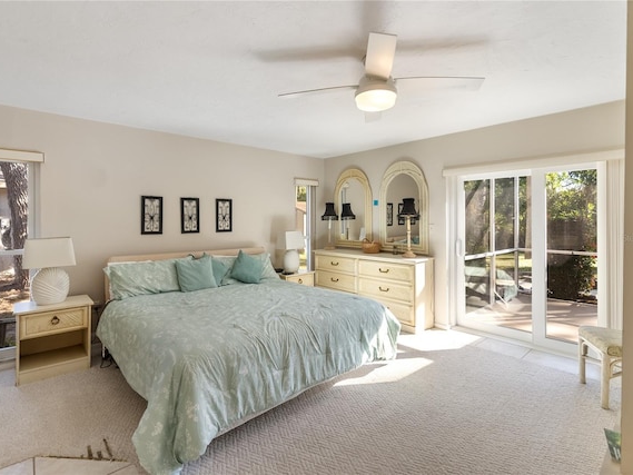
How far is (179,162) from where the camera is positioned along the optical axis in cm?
418

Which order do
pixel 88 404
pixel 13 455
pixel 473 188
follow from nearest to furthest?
pixel 13 455
pixel 88 404
pixel 473 188

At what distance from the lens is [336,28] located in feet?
6.18

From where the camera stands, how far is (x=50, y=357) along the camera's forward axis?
309 centimetres

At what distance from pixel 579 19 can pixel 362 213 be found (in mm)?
3709

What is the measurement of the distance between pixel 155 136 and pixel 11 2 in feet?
7.83

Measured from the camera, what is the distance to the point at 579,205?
3.49 meters

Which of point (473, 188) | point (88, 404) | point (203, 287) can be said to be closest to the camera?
point (88, 404)

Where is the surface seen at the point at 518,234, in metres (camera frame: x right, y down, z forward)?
(2.35, -0.04, 3.94)

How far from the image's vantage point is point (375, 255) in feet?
15.8

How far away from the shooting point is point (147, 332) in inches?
93.2

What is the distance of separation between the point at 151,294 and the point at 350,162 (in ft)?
11.8

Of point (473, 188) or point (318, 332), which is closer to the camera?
point (318, 332)

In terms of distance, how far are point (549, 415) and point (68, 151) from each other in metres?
4.92

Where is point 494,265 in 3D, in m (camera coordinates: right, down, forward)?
(2.22, 0.35, 4.21)

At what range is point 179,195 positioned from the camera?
420 cm

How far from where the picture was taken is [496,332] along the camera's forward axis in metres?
4.14

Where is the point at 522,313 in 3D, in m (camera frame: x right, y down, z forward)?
(2.44, 0.90, 4.01)

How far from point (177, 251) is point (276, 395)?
8.49ft

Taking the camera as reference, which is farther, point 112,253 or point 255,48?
point 112,253

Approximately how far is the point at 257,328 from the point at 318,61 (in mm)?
1916

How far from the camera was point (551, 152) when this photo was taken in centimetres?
352

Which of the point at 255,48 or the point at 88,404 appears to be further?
the point at 88,404
